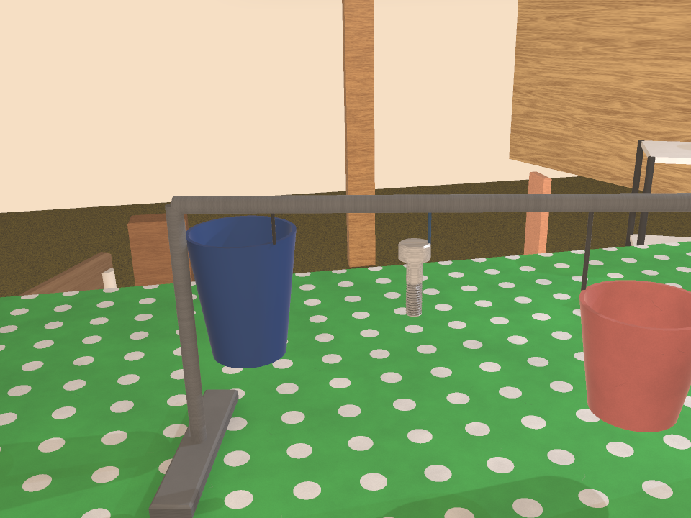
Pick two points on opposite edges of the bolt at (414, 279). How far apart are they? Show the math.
Real size ~ 5.7 cm
Edges: (414, 238), (414, 316)
Size in pixels = 316 - 238 = 78 px
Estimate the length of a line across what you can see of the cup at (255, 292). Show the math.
Real size ~ 6.8 cm
Edges: (198, 292), (290, 292)
Size in pixels = 290 - 198 = 92 px
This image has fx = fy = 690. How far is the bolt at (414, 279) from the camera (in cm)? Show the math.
Distance = focal length * real size / size in pixels = 690 * 5.7 / 78 = 50.4 cm
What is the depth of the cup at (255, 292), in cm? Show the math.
Distance = focal length * real size / size in pixels = 690 * 6.8 / 92 = 51.0 cm
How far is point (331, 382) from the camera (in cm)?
65.8
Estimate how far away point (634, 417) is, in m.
0.462
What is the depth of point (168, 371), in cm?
68.5
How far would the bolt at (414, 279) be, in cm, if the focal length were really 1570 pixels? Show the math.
Distance = focal length * real size / size in pixels = 1570 * 5.7 / 78 = 114.7 cm
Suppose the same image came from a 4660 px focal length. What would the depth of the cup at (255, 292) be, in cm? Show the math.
Distance = focal length * real size / size in pixels = 4660 * 6.8 / 92 = 344.4 cm
